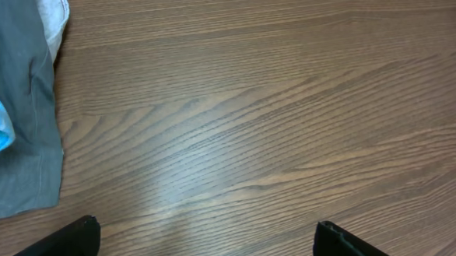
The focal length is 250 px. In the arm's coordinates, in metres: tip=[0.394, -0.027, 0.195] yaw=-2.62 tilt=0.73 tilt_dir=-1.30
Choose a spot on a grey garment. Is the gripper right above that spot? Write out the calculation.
Grey garment: pixel (9, 185)
Spot straight below the gripper: (168, 212)
Error right in the image ~ -0.139 m
Error up in the image ~ 0.023 m
Image right, in the arm's axes = (cos(yaw), sin(yaw)) = (cos(-2.62), sin(-2.62)) = (-0.867, -0.498)
Image up, in the arm's axes = (-sin(yaw), cos(yaw)) = (0.498, -0.867)
Move = error right * image right + error up * image up = -0.139 * (-0.867, -0.498) + 0.023 * (0.498, -0.867) = (0.132, 0.049) m
Goal = tip + move = (0.394, -0.027) + (0.132, 0.049) = (0.526, 0.022) m
Length of the move = sqrt(0.132**2 + 0.049**2) = 0.141 m
Lined up (within 0.02 m)? 0.141 >= 0.02, so no
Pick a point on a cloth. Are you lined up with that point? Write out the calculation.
Cloth: pixel (53, 26)
Spot straight below the gripper: (168, 212)
Error right in the image ~ -0.135 m
Error up in the image ~ 0.194 m
Image right, in the arm's axes = (cos(yaw), sin(yaw)) = (cos(-2.62), sin(-2.62)) = (-0.867, -0.498)
Image up, in the arm's axes = (-sin(yaw), cos(yaw)) = (0.498, -0.867)
Move = error right * image right + error up * image up = -0.135 * (-0.867, -0.498) + 0.194 * (0.498, -0.867) = (0.214, -0.101) m
Goal = tip + move = (0.394, -0.027) + (0.214, -0.101) = (0.608, -0.128) m
Length of the move = sqrt(0.214**2 + (-0.101)**2) = 0.237 m
Lined up (within 0.02 m)? 0.237 >= 0.02, so no
